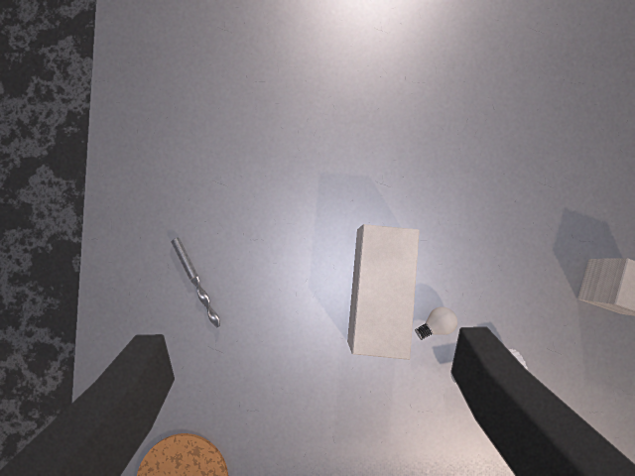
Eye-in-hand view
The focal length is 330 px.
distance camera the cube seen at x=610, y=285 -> Roughly 294 millimeters from the viewpoint.
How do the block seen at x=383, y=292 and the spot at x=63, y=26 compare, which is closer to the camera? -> It's the block seen at x=383, y=292.
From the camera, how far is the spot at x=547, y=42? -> Depth: 347 millimeters.
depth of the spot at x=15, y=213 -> Around 1183 millimeters.
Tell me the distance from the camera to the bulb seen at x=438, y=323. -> It's roughly 302 millimeters from the lens.
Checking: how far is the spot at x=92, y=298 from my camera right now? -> Roughly 326 millimeters from the viewpoint.
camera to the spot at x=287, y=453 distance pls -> About 315 millimeters from the camera.
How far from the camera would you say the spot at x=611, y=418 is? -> Depth: 317 millimeters.
